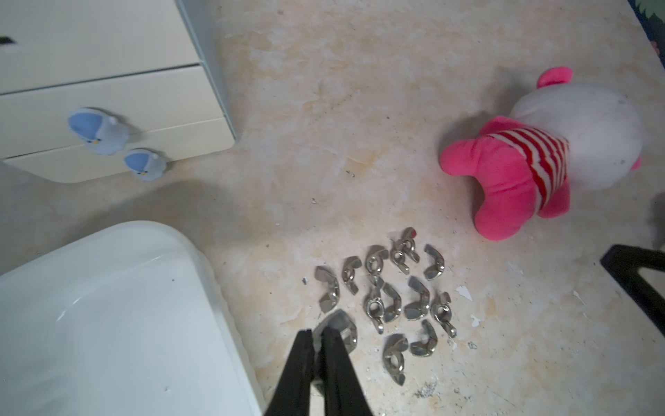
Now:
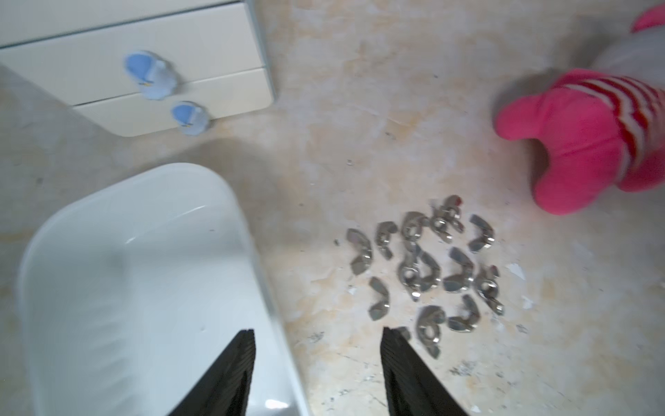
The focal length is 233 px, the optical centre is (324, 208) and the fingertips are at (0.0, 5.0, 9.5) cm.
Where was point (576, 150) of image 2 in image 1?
[503, 189]
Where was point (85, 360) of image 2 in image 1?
out of view
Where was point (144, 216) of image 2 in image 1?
[93, 273]
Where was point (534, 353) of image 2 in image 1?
[483, 366]
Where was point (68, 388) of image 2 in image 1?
out of view
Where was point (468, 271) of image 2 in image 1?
[425, 298]
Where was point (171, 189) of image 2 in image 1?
[122, 246]
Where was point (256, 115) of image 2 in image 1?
[218, 156]
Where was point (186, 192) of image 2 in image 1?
[142, 244]
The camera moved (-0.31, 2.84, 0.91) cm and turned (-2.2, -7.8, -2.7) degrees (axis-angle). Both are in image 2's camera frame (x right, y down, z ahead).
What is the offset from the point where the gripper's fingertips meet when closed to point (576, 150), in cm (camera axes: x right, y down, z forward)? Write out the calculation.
Same point in image 1: (503, 189)
Lens distortion: small
Without the rotation = (503, 189) rotated by (2.2, 7.8, 2.7) degrees = (562, 187)
Parallax in y = 187 - 150 = 37 px
Pixels from centre = 187 - 208 = -21 px
Depth = (focal length * move down - pixels from centre * move ahead) / parallax = (233 * 2.84 - (-21) * 0.91) / 37 = (661.72 - (-19.11)) / 37 = 680.83 / 37 = 18.4 cm
Right of the camera ≈ 20.0 cm
Down from the camera ≈ -4.3 cm
Offset = (right, down, depth) - fingertips = (20.0, -4.3, 18.4) - (0.0, 5.0, 9.5) = (20.0, -9.3, 8.9) cm
Between the fingers? no
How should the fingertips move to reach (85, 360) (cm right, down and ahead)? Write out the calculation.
Same point in image 1: out of view, so can't triangulate
Depth by eye ≈ 18.5 cm
Right of the camera ≈ -19.1 cm
Down from the camera ≈ 11.4 cm
Offset = (right, down, depth) - fingertips = (-19.1, 11.4, 18.5) - (0.0, 5.0, 9.5) = (-19.1, 6.4, 9.0) cm
Between the fingers? no
